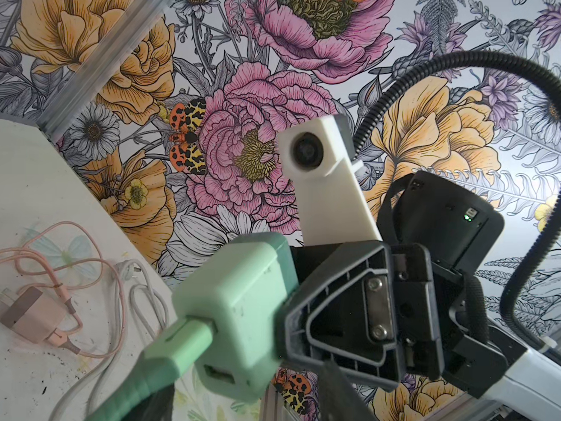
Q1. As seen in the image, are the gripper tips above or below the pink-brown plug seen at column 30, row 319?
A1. below

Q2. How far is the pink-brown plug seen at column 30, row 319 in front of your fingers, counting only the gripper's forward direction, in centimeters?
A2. around 15.6 centimeters

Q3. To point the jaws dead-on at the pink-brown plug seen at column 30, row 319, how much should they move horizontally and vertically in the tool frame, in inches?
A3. left: 8.8 inches, down: 5.2 inches

